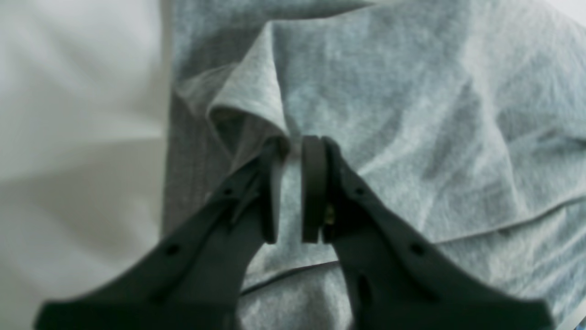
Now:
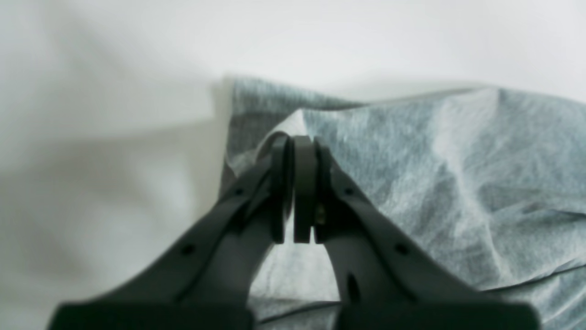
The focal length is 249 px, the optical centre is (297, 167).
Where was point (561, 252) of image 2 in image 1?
[575, 182]
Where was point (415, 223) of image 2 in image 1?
[426, 165]
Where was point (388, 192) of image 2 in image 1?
[397, 127]
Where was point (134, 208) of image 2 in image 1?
[34, 170]
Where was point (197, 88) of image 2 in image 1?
out of view
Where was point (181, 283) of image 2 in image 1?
on the gripper
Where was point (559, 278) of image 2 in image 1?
[565, 210]
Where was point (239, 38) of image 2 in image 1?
out of view
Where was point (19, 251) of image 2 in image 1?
out of view
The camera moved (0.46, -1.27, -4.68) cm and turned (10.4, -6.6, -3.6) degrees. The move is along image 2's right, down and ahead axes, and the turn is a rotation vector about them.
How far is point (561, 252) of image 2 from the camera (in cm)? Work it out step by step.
Match in image 1: (575, 182)
Lens distortion: too large to triangulate
Depth by eye ~ 19.3 cm
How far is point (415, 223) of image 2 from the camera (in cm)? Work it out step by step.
Match in image 1: (426, 165)
Lens distortion: small
Without the rotation = (426, 165) rotated by (-10.4, 6.6, 3.6) degrees = (466, 222)
Parallax in x = 466 - 415 = 51 px
Pixels from centre = 466 - 297 = 169 px
Depth = (focal length * move right - pixels from centre * move ahead) / parallax = (249 * 0.46 - 169 * (-4.68)) / 51 = (114.54 - (-790.92)) / 51 = 905.46 / 51 = 17.8 cm
